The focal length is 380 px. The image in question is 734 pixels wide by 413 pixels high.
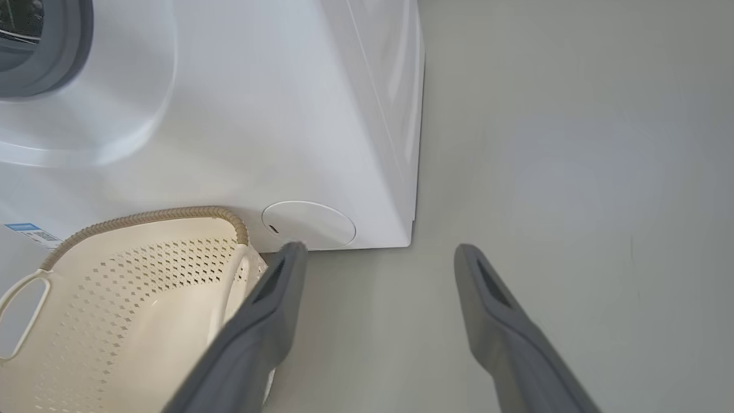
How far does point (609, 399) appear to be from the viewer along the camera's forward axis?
314 mm

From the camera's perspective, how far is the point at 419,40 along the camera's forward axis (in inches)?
23.84

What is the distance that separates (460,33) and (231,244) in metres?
0.570

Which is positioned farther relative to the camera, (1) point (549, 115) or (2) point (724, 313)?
(1) point (549, 115)

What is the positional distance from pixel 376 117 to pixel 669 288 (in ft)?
1.050

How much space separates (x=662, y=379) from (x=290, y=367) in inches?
13.74

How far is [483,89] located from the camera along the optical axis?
59.4 centimetres

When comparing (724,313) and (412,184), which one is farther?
(412,184)

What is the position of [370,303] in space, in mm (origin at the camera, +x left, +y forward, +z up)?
(-4, 432, -110)

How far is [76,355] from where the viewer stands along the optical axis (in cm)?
44.9

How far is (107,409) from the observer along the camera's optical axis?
1.466ft

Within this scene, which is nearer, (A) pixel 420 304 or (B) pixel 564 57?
(A) pixel 420 304

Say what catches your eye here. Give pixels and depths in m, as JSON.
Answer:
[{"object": "grey gasket", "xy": [70, 33], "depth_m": 0.262}, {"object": "basket", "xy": [110, 346], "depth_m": 0.485}]

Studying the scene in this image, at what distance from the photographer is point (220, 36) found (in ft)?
0.763

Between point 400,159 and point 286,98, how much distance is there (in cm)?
17.4

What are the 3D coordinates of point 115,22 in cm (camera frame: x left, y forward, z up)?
(17.5, 25.1, 12.8)

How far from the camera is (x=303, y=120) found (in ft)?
0.944

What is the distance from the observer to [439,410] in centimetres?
34.8
